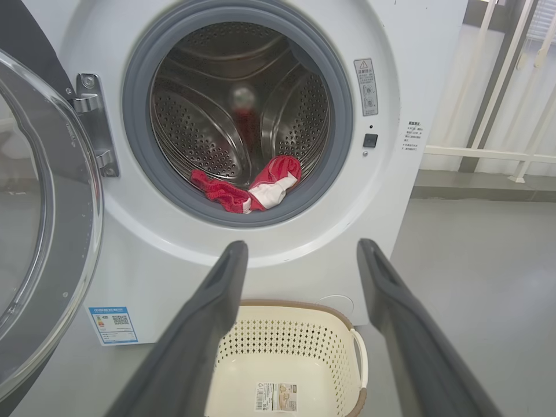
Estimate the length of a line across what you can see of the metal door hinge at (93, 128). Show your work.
True span ≈ 14.1 cm
Endpoints: (81, 74), (104, 176)
Span in the image = √((104 - 81)² + (176 - 74)²) = 105 px
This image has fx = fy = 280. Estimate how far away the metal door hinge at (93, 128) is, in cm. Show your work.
Depth = focal length · true span / span in the image = 280 · 14.1 / 105 = 37.6 cm
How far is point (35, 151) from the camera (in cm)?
25.8
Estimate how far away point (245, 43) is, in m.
0.620
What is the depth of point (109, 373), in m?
0.532
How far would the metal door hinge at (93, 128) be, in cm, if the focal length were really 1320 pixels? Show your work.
Depth = focal length · true span / span in the image = 1320 · 14.1 / 105 = 177.3 cm
